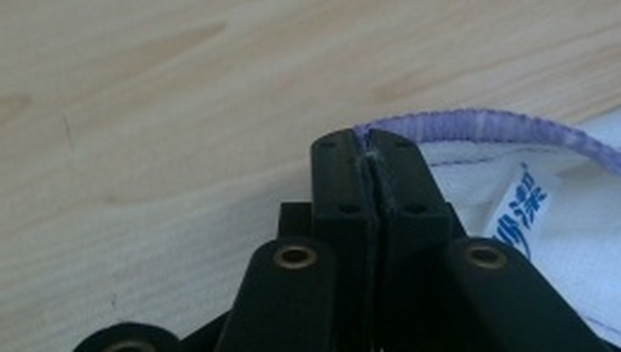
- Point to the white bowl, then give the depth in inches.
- I can't spot any white bowl.
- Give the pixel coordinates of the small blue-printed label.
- (519, 210)
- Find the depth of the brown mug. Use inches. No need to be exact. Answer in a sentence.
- This image doesn't seem to have a brown mug in it.
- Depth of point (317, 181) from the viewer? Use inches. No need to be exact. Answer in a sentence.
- The camera is 4 inches from point (317, 181).
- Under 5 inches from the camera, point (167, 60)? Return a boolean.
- false
